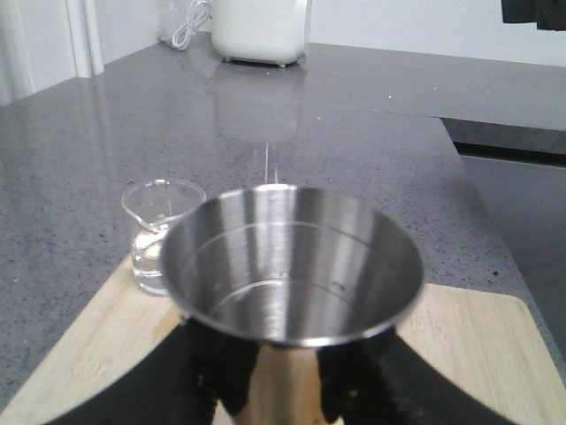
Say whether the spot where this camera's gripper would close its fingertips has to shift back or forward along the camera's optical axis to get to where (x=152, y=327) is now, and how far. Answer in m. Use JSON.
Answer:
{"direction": "forward", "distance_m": 0.139}

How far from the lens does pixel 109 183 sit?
0.441 metres

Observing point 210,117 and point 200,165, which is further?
point 210,117

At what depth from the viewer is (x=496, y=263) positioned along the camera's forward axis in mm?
369

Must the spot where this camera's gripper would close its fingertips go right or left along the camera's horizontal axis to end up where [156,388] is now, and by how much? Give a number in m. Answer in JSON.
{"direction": "left", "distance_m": 0.020}

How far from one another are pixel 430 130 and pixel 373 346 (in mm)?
637

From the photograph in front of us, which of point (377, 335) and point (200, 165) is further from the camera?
point (200, 165)

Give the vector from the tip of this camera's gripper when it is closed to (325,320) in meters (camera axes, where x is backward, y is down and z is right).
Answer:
(0.016, -0.004, 0.010)

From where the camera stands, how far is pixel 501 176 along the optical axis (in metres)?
0.755

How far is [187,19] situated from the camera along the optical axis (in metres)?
1.054

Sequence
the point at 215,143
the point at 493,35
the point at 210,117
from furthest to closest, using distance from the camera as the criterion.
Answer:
the point at 493,35, the point at 210,117, the point at 215,143

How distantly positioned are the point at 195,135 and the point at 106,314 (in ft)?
1.147

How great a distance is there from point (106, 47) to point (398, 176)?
658 mm

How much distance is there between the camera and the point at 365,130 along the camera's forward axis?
0.645 m

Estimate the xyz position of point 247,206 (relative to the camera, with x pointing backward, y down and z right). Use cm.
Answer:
(-9.5, 0.3, -0.8)

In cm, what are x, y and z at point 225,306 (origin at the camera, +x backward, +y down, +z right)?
(-9.8, 2.5, -1.3)

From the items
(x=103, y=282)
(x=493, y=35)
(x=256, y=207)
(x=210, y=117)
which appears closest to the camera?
(x=256, y=207)

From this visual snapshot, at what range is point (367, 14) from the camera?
1.207 meters

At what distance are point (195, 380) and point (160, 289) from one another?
20.7cm

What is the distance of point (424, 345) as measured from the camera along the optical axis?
0.257 meters

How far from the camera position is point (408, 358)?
83 millimetres

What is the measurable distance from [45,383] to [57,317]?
6.9cm

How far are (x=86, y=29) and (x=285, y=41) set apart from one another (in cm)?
38.3

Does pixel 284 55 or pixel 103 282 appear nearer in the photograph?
pixel 103 282

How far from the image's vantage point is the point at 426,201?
1.506 feet

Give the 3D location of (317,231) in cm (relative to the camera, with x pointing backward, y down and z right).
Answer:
(-9.9, 0.8, 0.8)

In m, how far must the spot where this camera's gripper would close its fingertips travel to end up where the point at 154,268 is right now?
0.173
